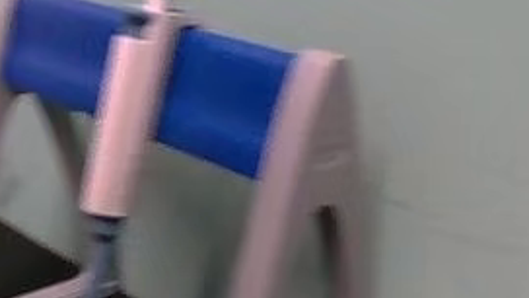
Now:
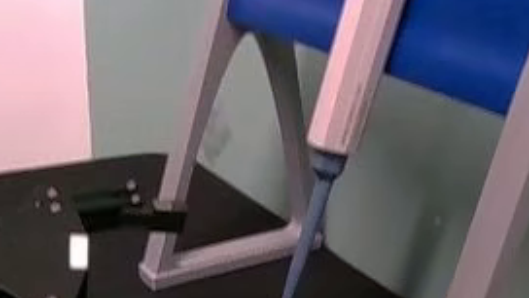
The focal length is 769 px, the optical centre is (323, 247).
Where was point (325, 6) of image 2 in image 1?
[95, 76]
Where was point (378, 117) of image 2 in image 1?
[160, 168]
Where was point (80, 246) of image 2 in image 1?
out of view
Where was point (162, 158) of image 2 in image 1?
out of view
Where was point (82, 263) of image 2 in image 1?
out of view
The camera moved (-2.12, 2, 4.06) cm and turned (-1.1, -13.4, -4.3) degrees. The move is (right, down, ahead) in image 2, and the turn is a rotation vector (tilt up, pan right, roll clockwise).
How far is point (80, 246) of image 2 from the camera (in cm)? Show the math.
In image 1: out of view, so can't triangulate
Estimated depth: about 36.5 cm
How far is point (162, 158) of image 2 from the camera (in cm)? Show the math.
In image 1: out of view, so can't triangulate
Estimated depth: about 85.1 cm
